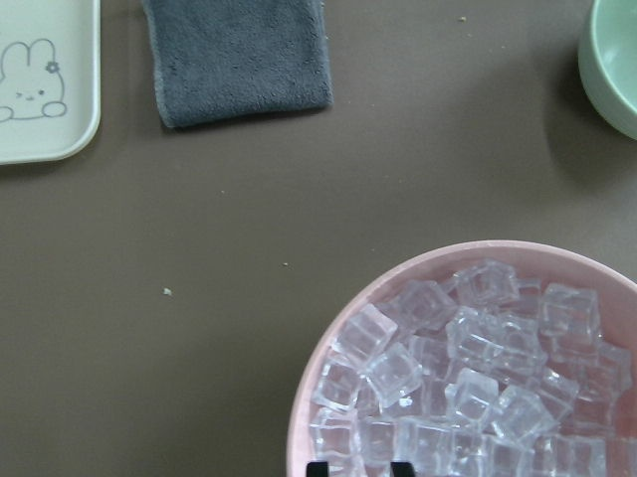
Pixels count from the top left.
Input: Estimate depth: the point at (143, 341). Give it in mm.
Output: 316mm
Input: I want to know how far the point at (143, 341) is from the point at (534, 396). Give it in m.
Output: 0.246m
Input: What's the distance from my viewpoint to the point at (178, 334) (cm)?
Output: 31.6cm
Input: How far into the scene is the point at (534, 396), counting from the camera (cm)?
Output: 24.5cm
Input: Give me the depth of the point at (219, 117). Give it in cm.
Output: 32.8cm
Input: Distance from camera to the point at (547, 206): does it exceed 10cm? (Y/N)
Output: Y
